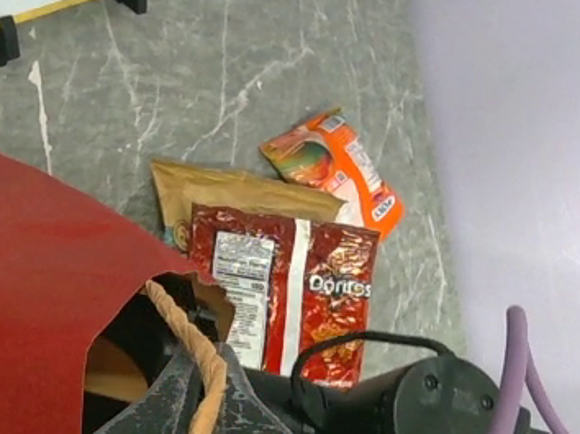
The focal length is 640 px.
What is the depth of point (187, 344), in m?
0.141
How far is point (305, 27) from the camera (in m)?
0.771
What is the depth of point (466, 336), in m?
0.952
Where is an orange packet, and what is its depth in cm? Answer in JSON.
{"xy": [320, 154], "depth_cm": 69.2}
